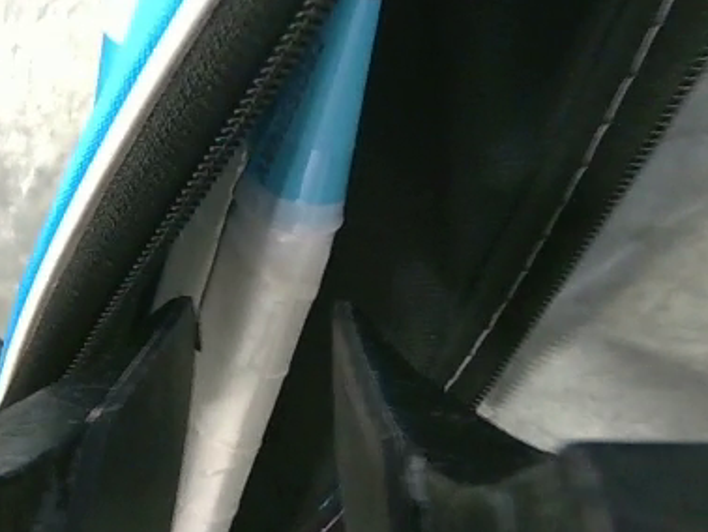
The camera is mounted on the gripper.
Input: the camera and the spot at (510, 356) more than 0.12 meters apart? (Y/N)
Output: Y
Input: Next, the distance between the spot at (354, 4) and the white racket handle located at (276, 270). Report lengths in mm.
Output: 48 millimeters or so.
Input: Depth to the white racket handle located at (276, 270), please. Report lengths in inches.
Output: It's about 5.2 inches away.
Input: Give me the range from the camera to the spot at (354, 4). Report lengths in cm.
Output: The depth is 10.7 centimeters.
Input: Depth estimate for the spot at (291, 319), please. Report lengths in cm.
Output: Close to 13.9 centimeters.
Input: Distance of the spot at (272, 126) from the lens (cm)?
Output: I'd estimate 12.2 centimeters.
